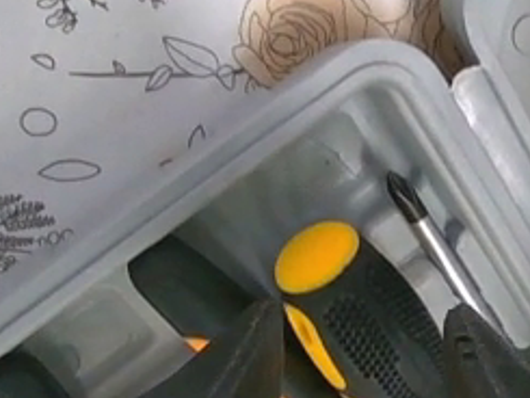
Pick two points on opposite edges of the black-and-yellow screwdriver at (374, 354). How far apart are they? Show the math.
Actual size ≈ 2.3 cm
Endpoints: (334, 383), (429, 316)
Apparent size = √((429 - 334)² + (383 - 316)²) = 116 px
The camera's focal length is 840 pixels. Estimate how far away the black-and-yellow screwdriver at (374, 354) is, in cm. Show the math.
Distance = focal length × actual size / apparent size = 840 × 2.3 / 116 = 16.7 cm
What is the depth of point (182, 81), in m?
0.168
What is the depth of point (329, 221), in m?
0.182
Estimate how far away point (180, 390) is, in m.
0.102
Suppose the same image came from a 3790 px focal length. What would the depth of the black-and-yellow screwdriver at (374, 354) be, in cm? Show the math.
Distance = focal length × actual size / apparent size = 3790 × 2.3 / 116 = 75.1 cm
